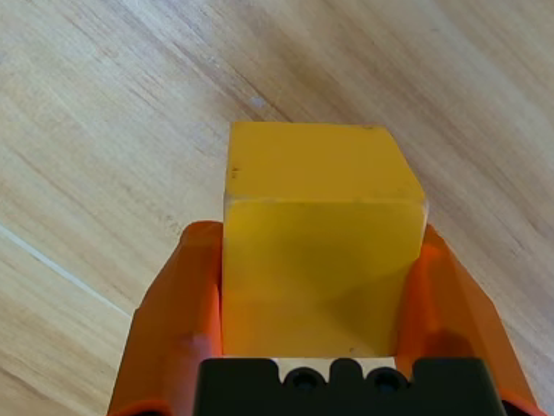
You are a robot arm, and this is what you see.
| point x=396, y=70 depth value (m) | 0.18 |
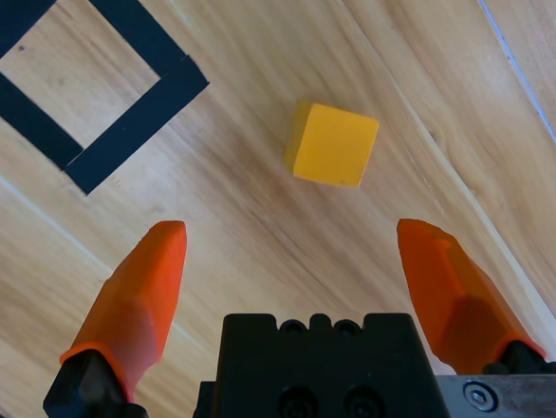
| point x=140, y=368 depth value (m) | 0.10 |
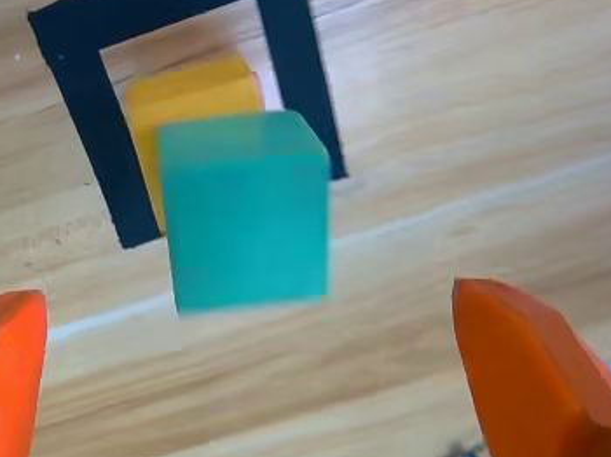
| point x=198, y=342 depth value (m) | 0.32 |
